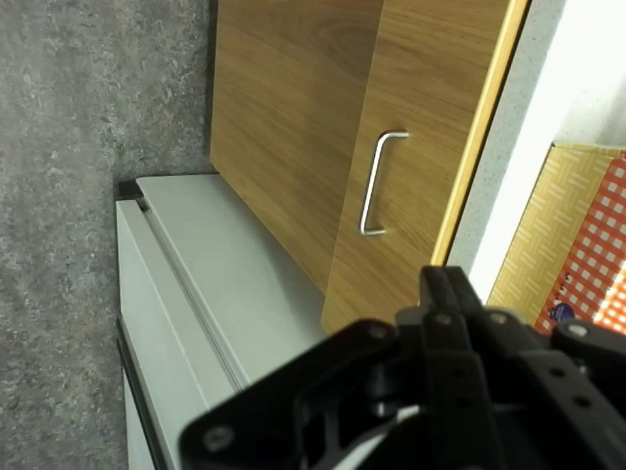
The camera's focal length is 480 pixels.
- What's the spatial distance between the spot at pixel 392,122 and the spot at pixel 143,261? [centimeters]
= 54.0
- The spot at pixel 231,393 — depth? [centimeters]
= 59.1
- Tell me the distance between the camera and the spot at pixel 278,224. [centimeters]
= 76.3
